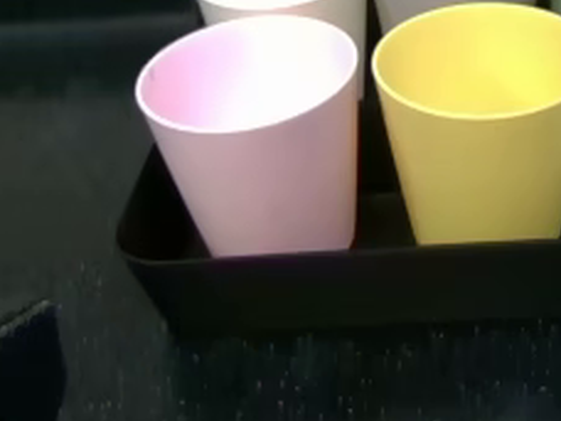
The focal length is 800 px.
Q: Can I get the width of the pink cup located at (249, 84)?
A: 0.064 m
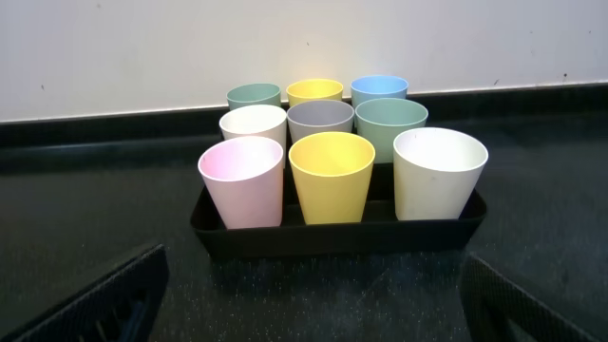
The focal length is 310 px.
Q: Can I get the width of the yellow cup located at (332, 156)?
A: 0.061 m
